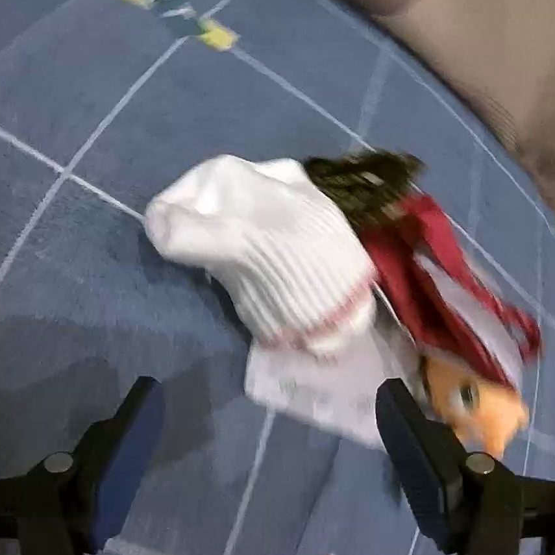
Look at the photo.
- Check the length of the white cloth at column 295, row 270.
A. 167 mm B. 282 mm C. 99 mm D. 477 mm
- C
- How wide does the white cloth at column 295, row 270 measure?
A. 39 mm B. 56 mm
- B
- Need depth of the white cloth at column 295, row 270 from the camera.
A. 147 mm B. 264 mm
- A
